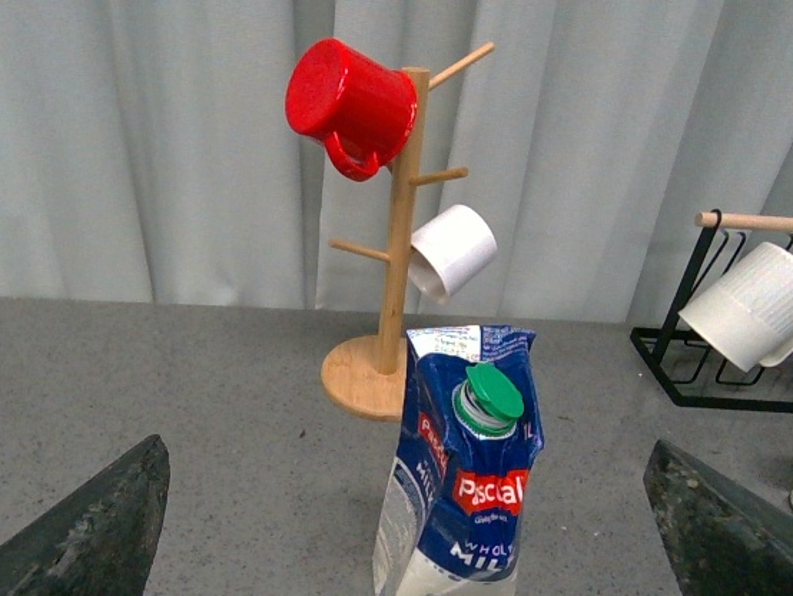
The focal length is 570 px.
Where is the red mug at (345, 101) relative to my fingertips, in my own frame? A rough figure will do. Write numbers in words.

One centimetre to the left, two centimetres up, thirty-three centimetres forward

